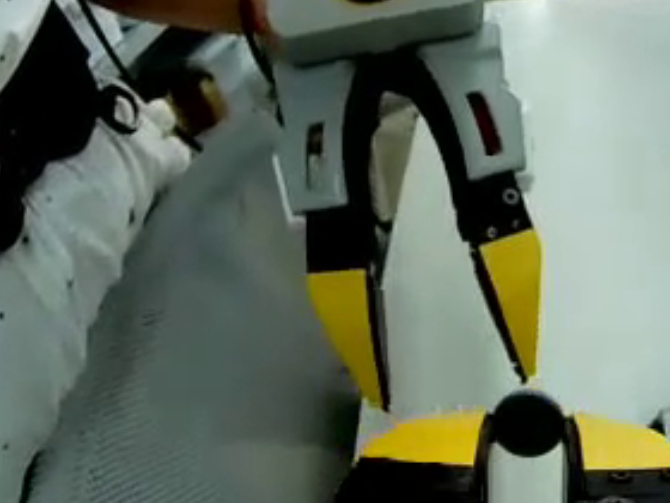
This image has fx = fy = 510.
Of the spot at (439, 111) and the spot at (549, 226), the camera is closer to the spot at (439, 111).
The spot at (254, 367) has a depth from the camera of 349 millimetres.
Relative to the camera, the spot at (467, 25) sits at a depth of 168 millimetres.
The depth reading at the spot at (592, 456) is 83 millimetres.
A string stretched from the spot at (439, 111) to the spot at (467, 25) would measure 34 millimetres.
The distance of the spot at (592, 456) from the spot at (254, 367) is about 288 millimetres.
